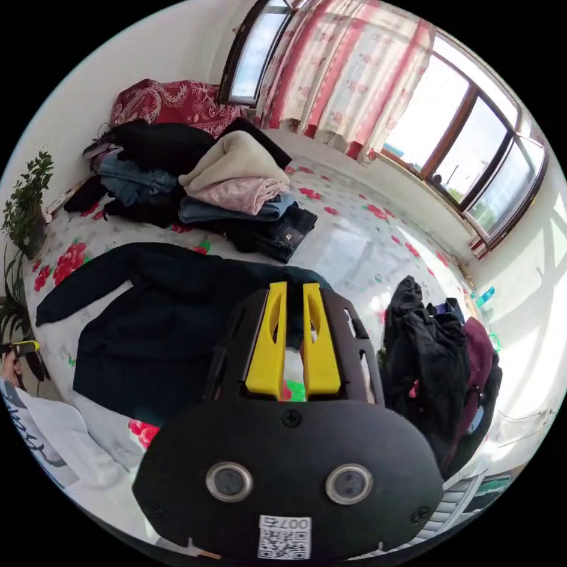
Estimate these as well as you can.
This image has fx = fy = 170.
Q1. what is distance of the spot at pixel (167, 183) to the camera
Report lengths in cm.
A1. Roughly 48.6 cm.

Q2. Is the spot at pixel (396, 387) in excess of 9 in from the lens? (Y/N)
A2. Y

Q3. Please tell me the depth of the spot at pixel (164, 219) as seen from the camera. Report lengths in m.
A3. 0.544 m or so.

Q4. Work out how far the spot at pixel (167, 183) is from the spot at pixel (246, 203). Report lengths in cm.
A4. It's about 37.2 cm.

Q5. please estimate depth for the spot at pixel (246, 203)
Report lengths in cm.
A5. Depth: 44.3 cm.

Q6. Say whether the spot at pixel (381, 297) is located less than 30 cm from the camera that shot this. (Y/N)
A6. N

